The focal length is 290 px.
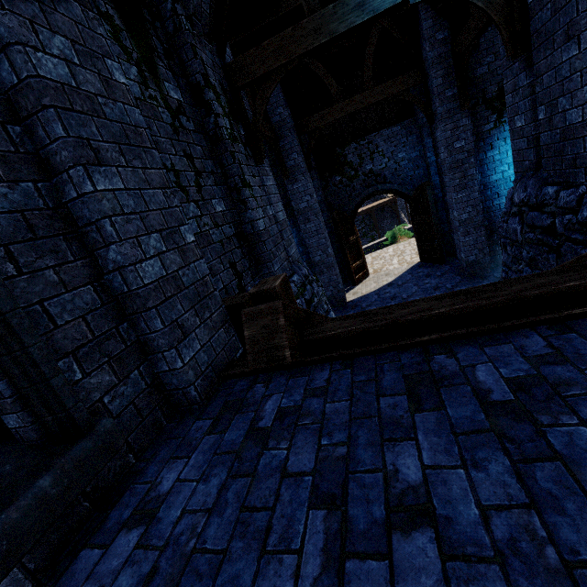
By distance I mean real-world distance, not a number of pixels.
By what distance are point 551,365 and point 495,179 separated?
10.2 metres

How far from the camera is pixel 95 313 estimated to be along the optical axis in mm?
2180

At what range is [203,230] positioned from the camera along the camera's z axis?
3.82m

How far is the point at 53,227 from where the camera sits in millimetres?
2043

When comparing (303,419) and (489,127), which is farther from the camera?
(489,127)

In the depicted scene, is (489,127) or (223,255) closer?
(223,255)

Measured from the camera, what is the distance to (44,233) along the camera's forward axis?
198 centimetres

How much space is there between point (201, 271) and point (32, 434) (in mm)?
1821

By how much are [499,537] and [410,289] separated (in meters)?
10.8

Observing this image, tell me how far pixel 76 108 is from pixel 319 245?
9476 millimetres

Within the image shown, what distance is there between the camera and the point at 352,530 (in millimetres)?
1273

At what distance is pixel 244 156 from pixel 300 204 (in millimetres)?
5970

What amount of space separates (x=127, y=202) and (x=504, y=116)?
11180 mm

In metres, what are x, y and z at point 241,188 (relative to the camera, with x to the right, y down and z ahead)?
(-0.84, -1.70, 4.76)

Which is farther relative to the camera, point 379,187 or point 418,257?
point 418,257

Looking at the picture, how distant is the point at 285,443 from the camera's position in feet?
6.15

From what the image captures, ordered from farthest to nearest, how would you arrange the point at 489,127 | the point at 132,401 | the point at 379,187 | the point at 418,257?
the point at 418,257
the point at 379,187
the point at 489,127
the point at 132,401

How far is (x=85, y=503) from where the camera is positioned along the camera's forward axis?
1.82 meters

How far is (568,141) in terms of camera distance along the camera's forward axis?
391 cm

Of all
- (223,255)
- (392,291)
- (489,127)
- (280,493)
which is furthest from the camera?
(392,291)

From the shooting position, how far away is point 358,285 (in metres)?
13.6

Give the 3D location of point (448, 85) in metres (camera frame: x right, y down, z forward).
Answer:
(4.60, -6.18, 8.73)

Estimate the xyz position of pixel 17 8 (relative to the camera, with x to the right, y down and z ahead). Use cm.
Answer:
(-176, -182, 188)
